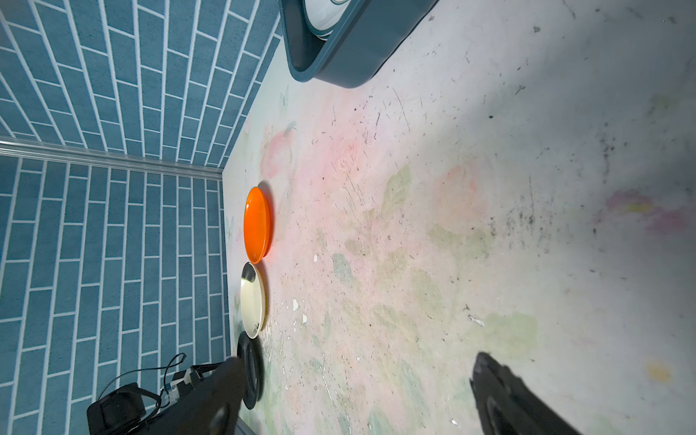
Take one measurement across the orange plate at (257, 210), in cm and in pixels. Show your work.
True size ≈ 14.8 cm
Edge pixels: (256, 263), (258, 188)
Size in pixels = √((258 − 256)² + (263 − 188)²) = 75 px
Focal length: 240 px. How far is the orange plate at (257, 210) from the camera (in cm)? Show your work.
Depth = focal length × true size ÷ size in pixels = 240 × 14.8 ÷ 75 = 47.4 cm
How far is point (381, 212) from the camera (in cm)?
25.1
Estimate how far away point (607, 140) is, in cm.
12.6
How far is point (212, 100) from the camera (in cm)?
60.7
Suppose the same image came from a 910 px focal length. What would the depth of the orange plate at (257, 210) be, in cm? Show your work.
Depth = focal length × true size ÷ size in pixels = 910 × 14.8 ÷ 75 = 179.6 cm
